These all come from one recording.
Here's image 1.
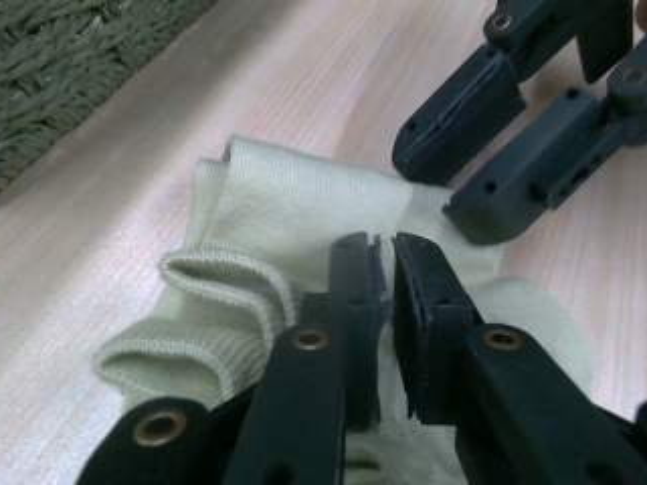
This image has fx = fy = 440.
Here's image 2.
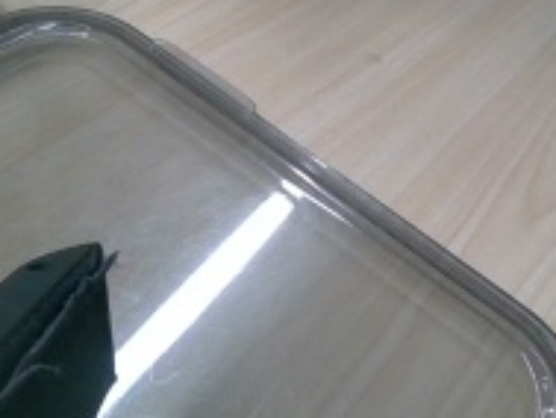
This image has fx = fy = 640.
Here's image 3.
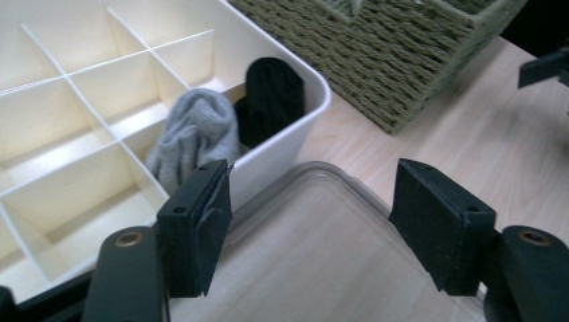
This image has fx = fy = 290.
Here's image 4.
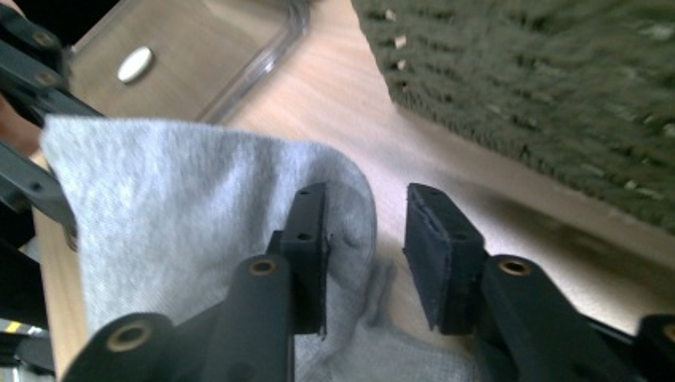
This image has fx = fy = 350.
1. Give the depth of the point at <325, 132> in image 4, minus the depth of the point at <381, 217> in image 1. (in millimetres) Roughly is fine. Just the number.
52
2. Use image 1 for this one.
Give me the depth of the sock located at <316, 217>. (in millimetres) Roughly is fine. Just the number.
106
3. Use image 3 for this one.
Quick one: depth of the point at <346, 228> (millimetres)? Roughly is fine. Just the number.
217
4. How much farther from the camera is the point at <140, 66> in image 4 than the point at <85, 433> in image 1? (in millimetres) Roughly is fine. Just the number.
187
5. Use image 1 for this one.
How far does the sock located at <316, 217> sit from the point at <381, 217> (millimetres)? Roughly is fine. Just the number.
17
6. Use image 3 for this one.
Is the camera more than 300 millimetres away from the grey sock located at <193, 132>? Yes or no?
No.
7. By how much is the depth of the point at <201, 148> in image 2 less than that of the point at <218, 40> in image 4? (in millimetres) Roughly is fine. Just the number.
59
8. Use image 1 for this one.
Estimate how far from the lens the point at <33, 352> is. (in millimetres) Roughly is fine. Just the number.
96
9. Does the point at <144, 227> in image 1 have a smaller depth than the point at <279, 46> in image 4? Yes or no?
Yes.
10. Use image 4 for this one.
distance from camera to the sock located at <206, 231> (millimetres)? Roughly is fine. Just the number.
102
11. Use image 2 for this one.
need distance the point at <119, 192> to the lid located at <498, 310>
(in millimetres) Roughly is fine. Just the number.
110
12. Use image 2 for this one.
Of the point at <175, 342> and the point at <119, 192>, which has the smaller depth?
point at <175, 342>
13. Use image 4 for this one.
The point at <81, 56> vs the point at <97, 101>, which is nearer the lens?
point at <97, 101>
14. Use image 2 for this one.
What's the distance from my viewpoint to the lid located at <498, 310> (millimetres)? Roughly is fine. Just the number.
175
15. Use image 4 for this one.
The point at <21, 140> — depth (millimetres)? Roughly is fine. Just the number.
164
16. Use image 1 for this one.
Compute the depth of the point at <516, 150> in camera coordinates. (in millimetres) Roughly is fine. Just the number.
86
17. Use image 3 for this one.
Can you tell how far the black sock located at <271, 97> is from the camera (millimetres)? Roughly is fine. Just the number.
173
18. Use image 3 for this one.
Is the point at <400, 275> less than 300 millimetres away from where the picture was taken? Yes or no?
Yes.
